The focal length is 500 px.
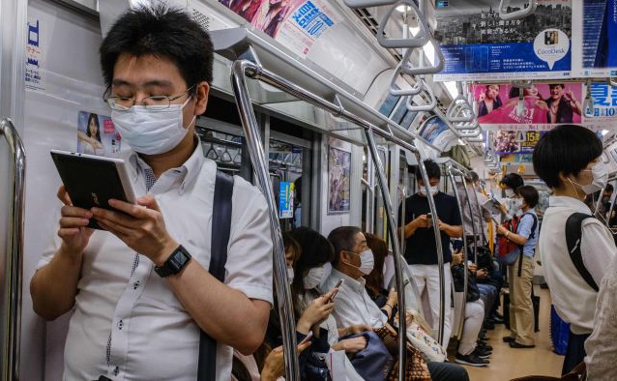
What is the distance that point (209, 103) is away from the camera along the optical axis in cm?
318

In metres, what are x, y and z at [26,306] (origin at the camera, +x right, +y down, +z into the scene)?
(-0.97, 0.40, 1.73)

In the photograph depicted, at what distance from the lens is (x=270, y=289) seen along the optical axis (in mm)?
1374

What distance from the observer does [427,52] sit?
517 centimetres

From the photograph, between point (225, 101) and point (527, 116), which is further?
point (527, 116)

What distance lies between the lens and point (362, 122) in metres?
2.81

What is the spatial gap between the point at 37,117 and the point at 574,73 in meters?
4.28

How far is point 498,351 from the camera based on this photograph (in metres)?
5.77

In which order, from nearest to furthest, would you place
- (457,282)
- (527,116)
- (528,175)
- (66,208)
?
(66,208) < (457,282) < (527,116) < (528,175)

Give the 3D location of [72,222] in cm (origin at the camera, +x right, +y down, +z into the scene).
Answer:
(-54, 7, 115)

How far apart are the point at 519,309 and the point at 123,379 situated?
221 inches

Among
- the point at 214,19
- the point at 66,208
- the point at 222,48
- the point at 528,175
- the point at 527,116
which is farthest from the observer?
the point at 528,175

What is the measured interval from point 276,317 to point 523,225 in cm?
463

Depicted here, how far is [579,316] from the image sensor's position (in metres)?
2.24

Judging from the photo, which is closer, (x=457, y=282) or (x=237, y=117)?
(x=237, y=117)

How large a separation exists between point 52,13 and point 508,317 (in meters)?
6.89

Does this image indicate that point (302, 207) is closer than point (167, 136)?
No

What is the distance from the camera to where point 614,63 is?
14.1 feet

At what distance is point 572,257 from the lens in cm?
224

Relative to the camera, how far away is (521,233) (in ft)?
20.0

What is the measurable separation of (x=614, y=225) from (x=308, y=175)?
4.41 m

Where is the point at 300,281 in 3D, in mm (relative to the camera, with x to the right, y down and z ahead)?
(-46, 509, 2809)

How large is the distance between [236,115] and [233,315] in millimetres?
2352
